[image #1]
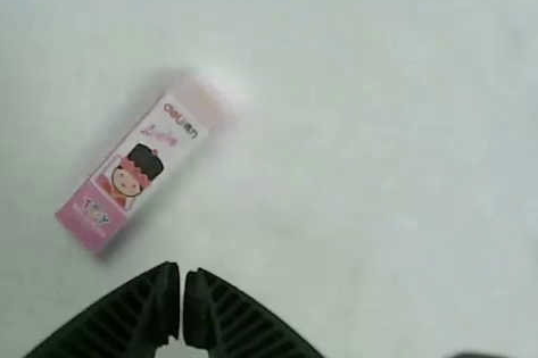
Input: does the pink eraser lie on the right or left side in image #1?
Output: left
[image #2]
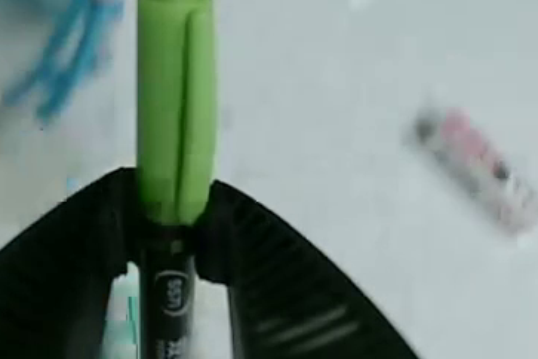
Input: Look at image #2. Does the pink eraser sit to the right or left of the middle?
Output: right
